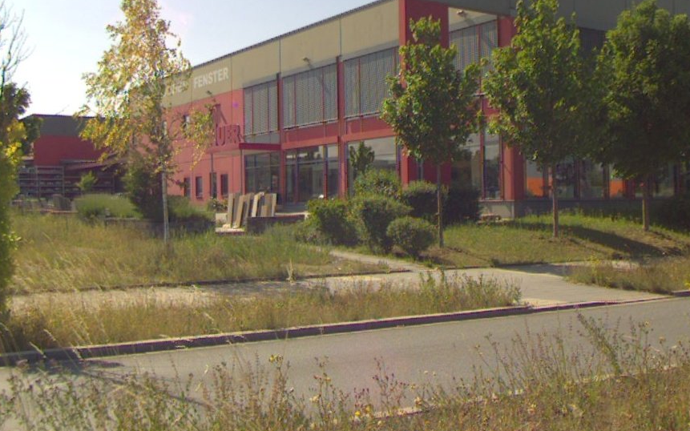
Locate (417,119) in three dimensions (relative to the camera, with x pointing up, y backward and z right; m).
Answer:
(2.55, -21.96, 2.00)

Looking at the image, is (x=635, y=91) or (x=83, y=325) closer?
(x=83, y=325)

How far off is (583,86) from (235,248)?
12410mm

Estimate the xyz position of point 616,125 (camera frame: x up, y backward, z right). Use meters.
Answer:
(3.26, -30.23, 10.10)

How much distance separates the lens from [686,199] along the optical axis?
1247 inches

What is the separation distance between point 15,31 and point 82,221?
19.3 m

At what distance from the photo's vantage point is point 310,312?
1057cm

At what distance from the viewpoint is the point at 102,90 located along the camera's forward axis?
59.2 ft

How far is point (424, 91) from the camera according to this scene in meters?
22.4

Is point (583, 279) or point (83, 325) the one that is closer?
point (83, 325)

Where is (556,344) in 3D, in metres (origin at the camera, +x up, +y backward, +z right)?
(-1.33, -8.74, 2.27)

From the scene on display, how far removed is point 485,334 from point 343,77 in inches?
1439

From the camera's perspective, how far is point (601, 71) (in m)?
24.7

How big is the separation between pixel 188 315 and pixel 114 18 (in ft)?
32.3

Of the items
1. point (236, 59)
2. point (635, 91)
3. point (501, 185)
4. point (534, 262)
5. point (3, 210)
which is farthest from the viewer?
point (236, 59)

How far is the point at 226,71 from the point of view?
185ft

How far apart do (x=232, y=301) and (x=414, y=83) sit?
453 inches

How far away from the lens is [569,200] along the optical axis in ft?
113

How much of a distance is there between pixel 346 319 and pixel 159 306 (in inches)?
101

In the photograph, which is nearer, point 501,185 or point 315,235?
point 315,235

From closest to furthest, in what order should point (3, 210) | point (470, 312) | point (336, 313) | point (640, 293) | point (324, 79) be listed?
point (3, 210)
point (336, 313)
point (470, 312)
point (640, 293)
point (324, 79)

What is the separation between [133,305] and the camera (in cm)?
1039

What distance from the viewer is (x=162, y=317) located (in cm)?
998
